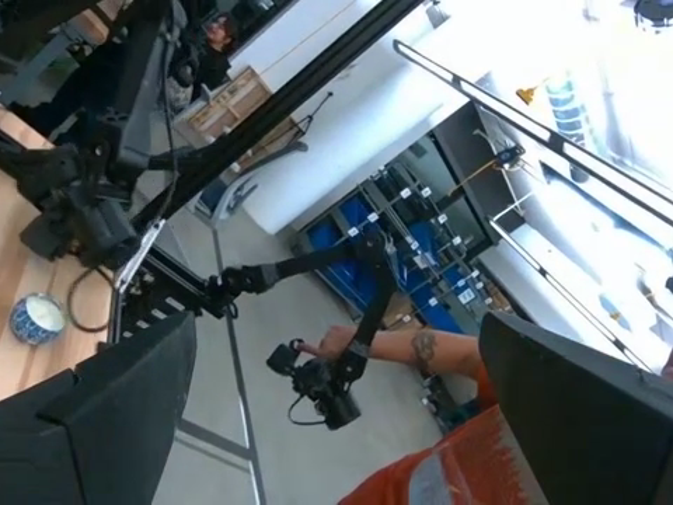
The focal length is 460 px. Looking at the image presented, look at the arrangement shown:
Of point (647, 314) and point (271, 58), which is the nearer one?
point (271, 58)

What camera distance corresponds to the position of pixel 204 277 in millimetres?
932

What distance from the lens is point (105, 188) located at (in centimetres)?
53.6

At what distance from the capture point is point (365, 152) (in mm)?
3639

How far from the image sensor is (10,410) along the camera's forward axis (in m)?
0.06

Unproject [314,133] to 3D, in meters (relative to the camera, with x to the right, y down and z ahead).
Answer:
(-0.174, -0.917, 3.523)

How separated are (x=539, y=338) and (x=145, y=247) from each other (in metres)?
0.75

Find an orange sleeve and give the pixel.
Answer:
[464, 456]

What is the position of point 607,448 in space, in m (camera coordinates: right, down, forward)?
(0.042, 0.030, 0.073)

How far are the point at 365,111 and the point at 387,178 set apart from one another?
2.390 feet

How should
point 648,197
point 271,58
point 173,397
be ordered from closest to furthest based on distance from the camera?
point 173,397, point 648,197, point 271,58

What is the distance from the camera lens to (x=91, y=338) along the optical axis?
590mm

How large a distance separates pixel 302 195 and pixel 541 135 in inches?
72.09

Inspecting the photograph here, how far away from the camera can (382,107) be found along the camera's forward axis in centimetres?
352.2

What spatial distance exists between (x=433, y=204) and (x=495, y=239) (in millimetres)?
738

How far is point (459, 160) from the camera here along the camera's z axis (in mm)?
4121

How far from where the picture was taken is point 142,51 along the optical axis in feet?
1.76

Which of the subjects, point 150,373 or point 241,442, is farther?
point 241,442
